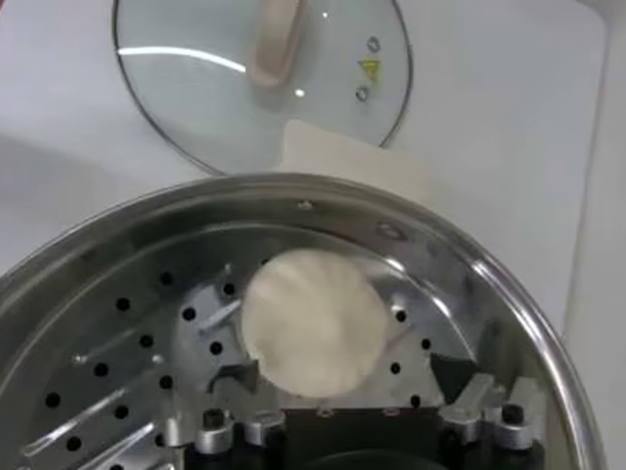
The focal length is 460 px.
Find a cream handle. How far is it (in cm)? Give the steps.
Location: (277, 39)
Opposite edges: (256, 37), (295, 47)
Apparent size = sqrt((295 - 256)^2 + (47 - 37)^2) = 40 px
Real size: about 3.4 cm
Depth = focal length * real size / apparent size = 460 * 3.4 / 40 = 39.1 cm
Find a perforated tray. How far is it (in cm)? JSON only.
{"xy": [102, 399], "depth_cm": 22.4}
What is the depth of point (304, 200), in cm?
20.4
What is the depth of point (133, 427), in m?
0.225
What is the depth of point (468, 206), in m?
0.464
